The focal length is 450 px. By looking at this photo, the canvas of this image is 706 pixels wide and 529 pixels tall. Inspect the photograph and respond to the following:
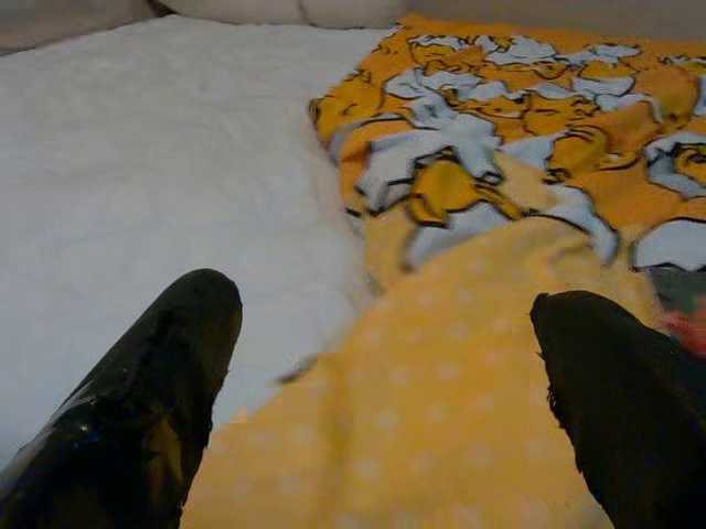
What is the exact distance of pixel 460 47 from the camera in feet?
3.051

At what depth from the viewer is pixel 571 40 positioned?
1.012 meters

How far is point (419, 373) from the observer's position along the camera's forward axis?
247mm

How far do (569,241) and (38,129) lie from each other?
69.5 cm

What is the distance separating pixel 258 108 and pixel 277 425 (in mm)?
554

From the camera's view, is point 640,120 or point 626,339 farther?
point 640,120

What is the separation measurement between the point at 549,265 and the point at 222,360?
266 mm

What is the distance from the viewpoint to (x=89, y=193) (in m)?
0.489

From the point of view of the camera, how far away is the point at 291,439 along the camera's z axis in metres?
0.246

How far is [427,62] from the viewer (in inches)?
33.44

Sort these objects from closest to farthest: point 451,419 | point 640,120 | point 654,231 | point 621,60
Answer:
point 451,419
point 654,231
point 640,120
point 621,60

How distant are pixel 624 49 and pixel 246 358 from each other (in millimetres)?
1065

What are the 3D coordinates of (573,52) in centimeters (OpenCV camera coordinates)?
(45.7, -44.0, 92.8)

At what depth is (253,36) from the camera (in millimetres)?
1049

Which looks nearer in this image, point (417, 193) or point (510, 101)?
point (417, 193)

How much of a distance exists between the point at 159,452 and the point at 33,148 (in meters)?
0.669

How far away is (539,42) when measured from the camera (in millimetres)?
984

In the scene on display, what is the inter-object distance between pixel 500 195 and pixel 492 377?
0.626ft

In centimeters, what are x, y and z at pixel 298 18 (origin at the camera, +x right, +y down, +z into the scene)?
(-14.7, -63.9, 116.0)

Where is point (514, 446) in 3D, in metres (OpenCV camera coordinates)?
(0.074, 0.086, 0.207)

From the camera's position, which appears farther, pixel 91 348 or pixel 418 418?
pixel 91 348

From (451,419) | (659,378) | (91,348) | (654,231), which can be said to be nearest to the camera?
(659,378)

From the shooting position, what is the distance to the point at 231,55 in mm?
920
